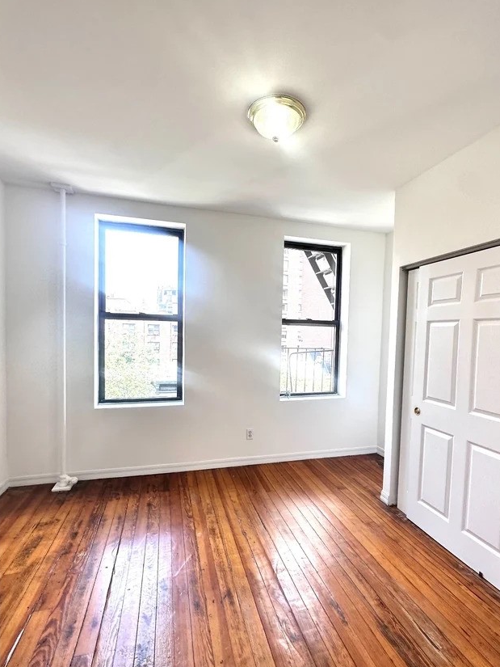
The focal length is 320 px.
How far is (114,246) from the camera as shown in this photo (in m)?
3.22

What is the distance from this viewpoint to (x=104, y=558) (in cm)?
196

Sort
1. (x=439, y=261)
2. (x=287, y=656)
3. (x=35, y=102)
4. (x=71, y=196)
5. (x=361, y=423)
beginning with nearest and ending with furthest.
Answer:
1. (x=287, y=656)
2. (x=35, y=102)
3. (x=439, y=261)
4. (x=71, y=196)
5. (x=361, y=423)

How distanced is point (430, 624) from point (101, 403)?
289cm

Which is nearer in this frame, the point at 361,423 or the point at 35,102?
the point at 35,102

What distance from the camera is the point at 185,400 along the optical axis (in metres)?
3.17

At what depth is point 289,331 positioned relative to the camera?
11.8 feet

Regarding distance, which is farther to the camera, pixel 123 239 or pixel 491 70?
pixel 123 239

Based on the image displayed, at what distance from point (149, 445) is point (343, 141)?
2.91 metres

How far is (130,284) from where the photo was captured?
3232mm

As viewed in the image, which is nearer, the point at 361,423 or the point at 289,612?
the point at 289,612

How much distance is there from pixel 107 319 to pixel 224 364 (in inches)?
46.6

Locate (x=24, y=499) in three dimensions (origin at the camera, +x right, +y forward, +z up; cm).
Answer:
(-182, 266, -136)

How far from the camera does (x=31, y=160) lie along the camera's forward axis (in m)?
2.48

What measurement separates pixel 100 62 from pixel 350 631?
9.22 feet

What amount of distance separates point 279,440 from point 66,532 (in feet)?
6.53

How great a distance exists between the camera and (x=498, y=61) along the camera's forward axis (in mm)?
1381

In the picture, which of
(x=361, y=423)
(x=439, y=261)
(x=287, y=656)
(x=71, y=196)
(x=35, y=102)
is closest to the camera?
(x=287, y=656)

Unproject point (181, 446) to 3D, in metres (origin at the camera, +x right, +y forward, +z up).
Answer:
(-0.67, 3.17, -1.13)

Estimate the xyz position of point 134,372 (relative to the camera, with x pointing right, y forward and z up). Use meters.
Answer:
(-1.11, 3.20, -0.39)

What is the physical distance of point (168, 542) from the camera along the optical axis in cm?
208

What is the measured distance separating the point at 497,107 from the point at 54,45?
2.06 metres

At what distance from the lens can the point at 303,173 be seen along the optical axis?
2.42 m
